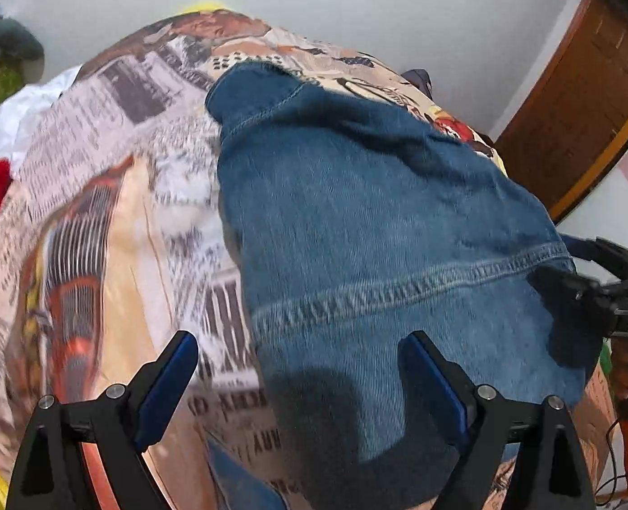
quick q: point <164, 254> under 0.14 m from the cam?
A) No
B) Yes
A
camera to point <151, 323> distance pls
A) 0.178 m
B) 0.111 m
A
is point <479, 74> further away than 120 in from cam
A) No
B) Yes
A
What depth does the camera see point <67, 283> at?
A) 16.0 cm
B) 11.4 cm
A
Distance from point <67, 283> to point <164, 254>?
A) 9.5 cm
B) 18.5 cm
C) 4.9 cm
A
